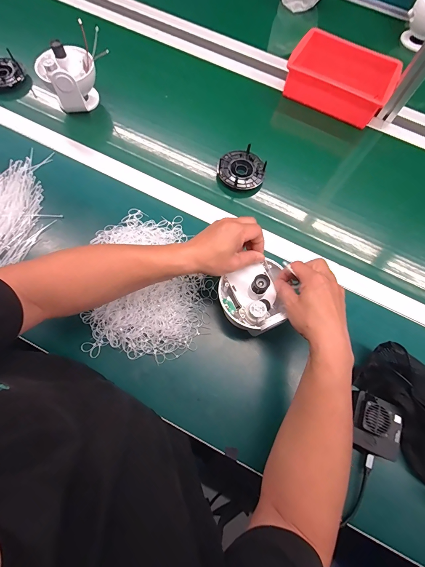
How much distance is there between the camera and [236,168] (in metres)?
0.58

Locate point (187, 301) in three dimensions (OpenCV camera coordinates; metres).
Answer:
(-0.043, 0.031, 0.467)

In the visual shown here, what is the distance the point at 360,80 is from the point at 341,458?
0.83m

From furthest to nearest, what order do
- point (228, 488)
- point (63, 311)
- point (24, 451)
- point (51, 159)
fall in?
point (51, 159)
point (228, 488)
point (63, 311)
point (24, 451)

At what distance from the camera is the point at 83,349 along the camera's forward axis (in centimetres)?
43.8

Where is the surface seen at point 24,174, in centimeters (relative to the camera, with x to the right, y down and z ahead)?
(-37.9, -21.9, 54.1)

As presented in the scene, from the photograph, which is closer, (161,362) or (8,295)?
(8,295)

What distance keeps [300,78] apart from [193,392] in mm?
714

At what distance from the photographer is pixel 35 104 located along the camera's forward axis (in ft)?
2.11

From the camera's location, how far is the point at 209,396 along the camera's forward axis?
0.43 metres

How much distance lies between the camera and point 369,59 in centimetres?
64.5

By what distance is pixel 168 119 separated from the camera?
67.2 centimetres

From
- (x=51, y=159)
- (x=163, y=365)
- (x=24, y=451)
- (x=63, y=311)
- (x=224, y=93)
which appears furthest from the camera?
(x=224, y=93)

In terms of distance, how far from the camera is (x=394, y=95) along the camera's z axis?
2.003 ft

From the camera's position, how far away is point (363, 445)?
38.5cm

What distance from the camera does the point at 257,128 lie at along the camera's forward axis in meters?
0.74

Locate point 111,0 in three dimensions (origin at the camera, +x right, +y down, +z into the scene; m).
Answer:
(-0.293, -0.818, 0.779)

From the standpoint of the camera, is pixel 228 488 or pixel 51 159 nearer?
pixel 228 488

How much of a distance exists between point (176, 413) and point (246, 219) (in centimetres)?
31.7

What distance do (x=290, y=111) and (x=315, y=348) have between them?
26.04 inches

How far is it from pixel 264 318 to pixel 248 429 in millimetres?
176

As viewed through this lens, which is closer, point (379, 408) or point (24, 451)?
point (24, 451)

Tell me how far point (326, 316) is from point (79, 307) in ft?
1.06
